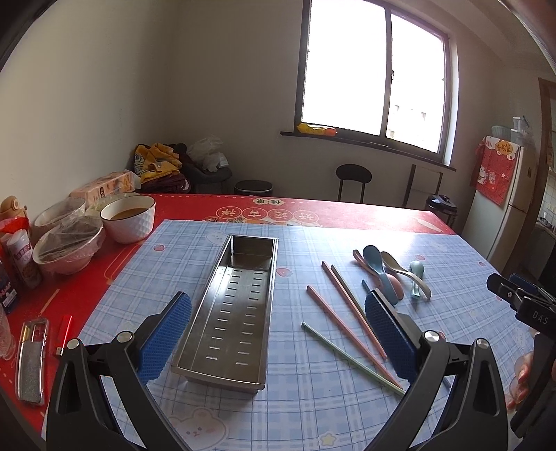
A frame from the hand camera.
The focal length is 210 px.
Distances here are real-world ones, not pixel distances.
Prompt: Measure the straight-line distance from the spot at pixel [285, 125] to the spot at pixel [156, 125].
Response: 0.81 m

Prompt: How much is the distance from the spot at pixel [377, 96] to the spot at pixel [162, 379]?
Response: 1.83 m

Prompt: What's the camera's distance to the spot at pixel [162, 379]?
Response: 0.18 m

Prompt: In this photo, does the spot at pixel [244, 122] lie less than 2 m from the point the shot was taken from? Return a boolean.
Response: true

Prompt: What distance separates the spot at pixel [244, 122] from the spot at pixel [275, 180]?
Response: 0.43 m

